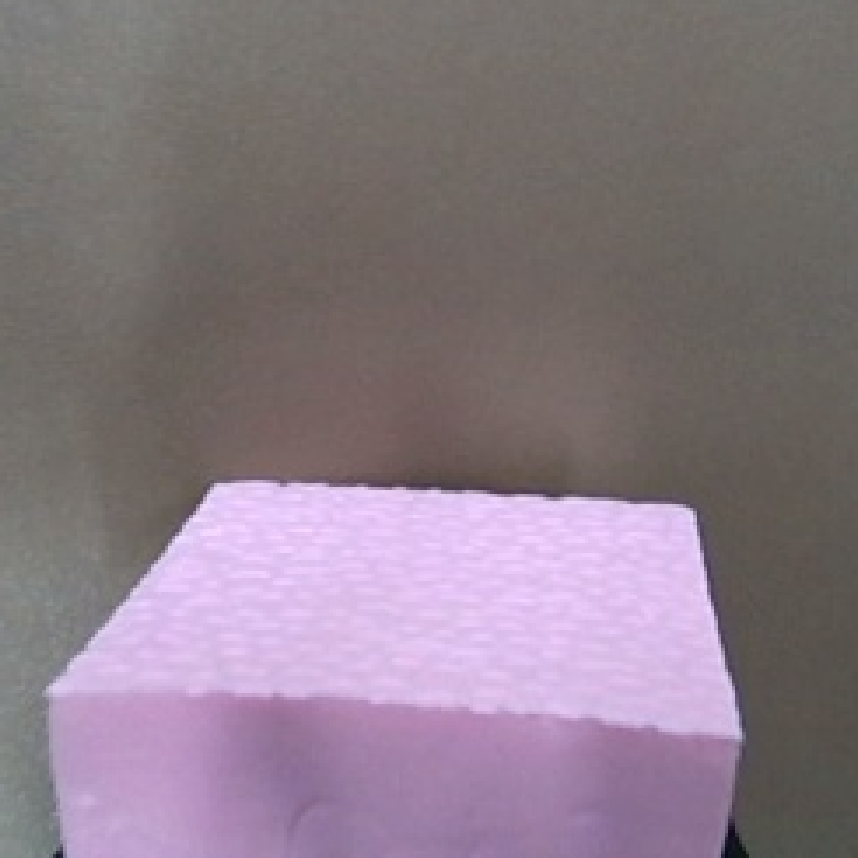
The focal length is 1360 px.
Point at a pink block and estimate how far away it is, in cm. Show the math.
Pixel: (400, 747)
Edges: (61, 808), (730, 808)
Span in pixels = 730 − 61 = 669 px
True span ≈ 5.7 cm
Depth = focal length × true span / span in pixels = 1360 × 5.7 / 669 = 11.6 cm
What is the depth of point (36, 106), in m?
0.158
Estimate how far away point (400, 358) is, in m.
0.170
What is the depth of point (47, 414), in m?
0.166
